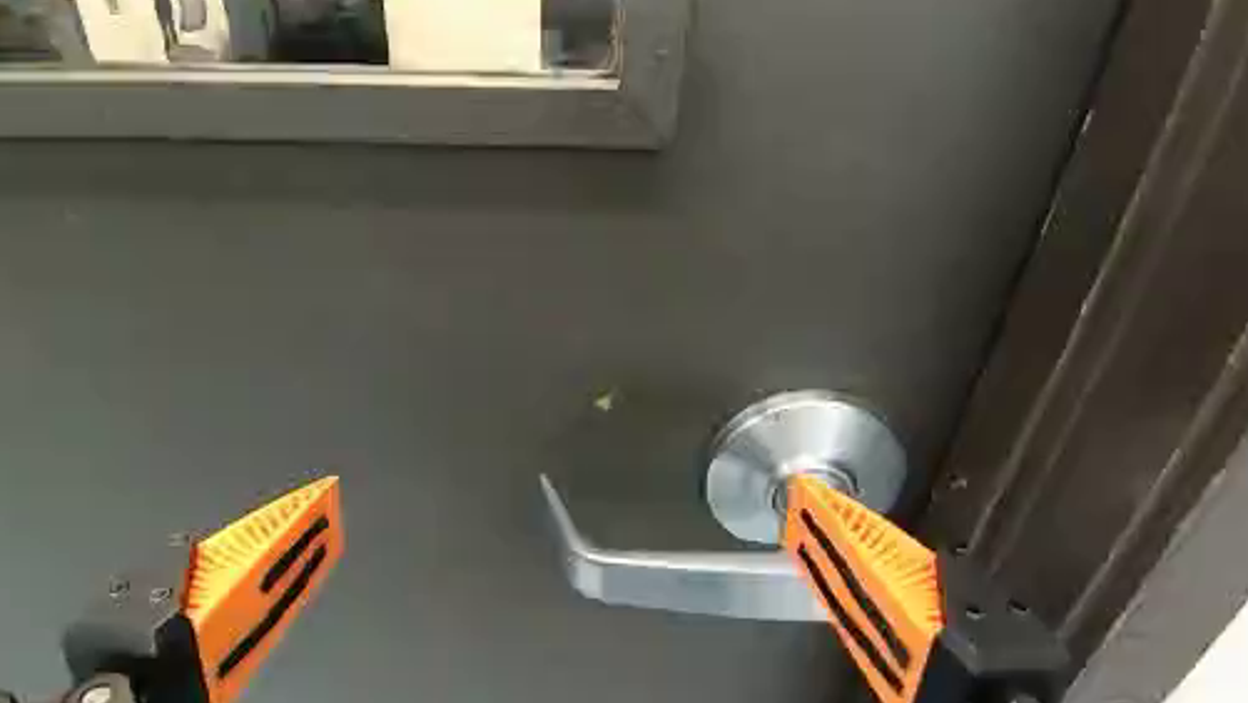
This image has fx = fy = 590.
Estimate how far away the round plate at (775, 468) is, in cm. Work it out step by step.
Real size ≈ 8.2 cm
Edge pixels: (706, 488), (893, 436)
Apparent size = sqrt((893 - 706)^2 + (488 - 436)^2) = 194 px
Depth = focal length * real size / apparent size = 590 * 8.2 / 194 = 24.9 cm
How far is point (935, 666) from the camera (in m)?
0.113
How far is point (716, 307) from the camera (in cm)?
23.8
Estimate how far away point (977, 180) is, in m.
0.208
